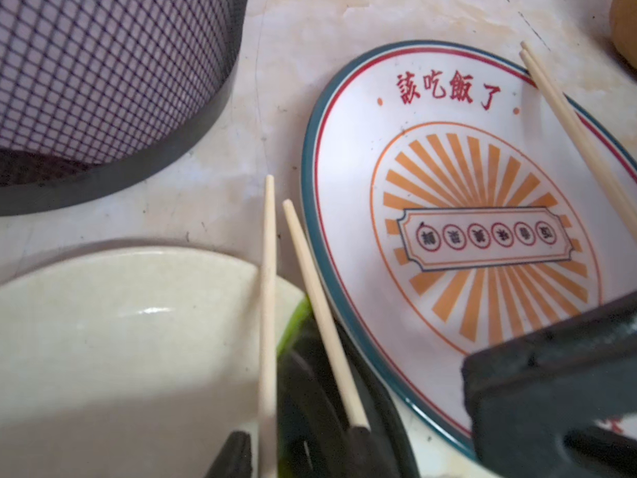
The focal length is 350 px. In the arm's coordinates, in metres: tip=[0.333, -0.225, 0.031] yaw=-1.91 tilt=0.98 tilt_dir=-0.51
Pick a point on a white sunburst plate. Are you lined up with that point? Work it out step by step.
White sunburst plate: pixel (484, 244)
Where the gripper would land if lowered vertically: (284, 447)
Error right in the picture ≈ 0.096 m
Error up in the picture ≈ 0.080 m
Picture right, in the arm's axes = (cos(yaw), sin(yaw)) = (cos(-1.91), sin(-1.91)) = (-0.333, -0.943)
Picture up, in the arm's axes = (-sin(yaw), cos(yaw)) = (0.943, -0.333)
Move = error right × picture right + error up × picture up = 0.096 × (-0.333, -0.943) + 0.080 × (0.943, -0.333) = (0.043, -0.117) m
New position = tip + move = (0.333, -0.225) + (0.043, -0.117) = (0.376, -0.342) m
Distance to move = √(0.043² + (-0.117)²) = 0.125 m
Lined up (within 0.02 m)? 0.125 ≥ 0.02, so no
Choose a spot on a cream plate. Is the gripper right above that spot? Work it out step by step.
Cream plate: pixel (38, 372)
Where the gripper would land if lowered vertically: (284, 447)
Error right in the picture ≈ -0.073 m
Error up in the picture ≈ 0.018 m
Picture right, in the arm's axes = (cos(yaw), sin(yaw)) = (cos(-1.91), sin(-1.91)) = (-0.333, -0.943)
Picture up, in the arm's axes = (-sin(yaw), cos(yaw)) = (0.943, -0.333)
Move = error right × picture right + error up × picture up = -0.073 × (-0.333, -0.943) + 0.018 × (0.943, -0.333) = (0.041, 0.063) m
New position = tip + move = (0.333, -0.225) + (0.041, 0.063) = (0.374, -0.162) m
Distance to move = √(0.041² + 0.063²) = 0.075 m
Lined up (within 0.02 m)? 0.075 ≥ 0.02, so no
